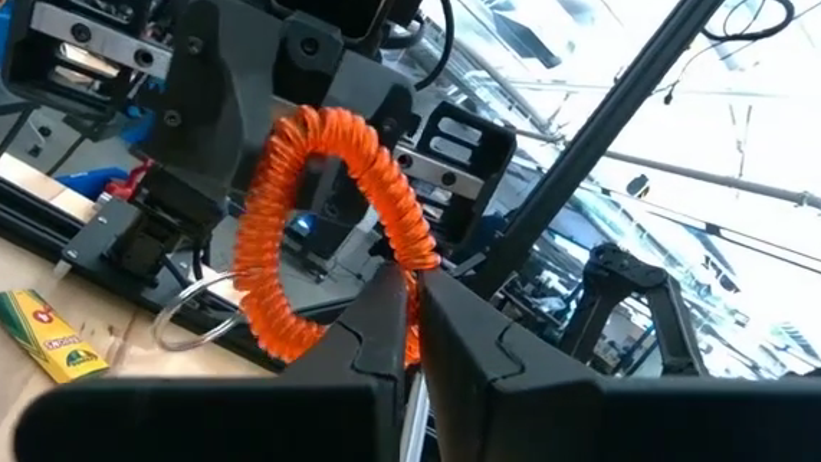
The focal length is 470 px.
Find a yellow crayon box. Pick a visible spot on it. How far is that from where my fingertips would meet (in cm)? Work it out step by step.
Where the fingertips would meet: pixel (412, 290), depth ≈ 11.0 cm
Yellow crayon box: pixel (53, 343), depth ≈ 34.8 cm
Ahead = object depth − fingertip depth = 34.8 − 11.0 = 23.8 cm
Right of the fingertips ≈ -24.8 cm
Down from the fingertips ≈ 8.3 cm
Distance = √(ahead² + right² + down²) = √(23.8² + (-24.8)² + 8.3²) = 35.4 cm
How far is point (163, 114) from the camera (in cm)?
15.0
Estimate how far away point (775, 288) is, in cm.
376.6
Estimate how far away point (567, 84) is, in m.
3.994
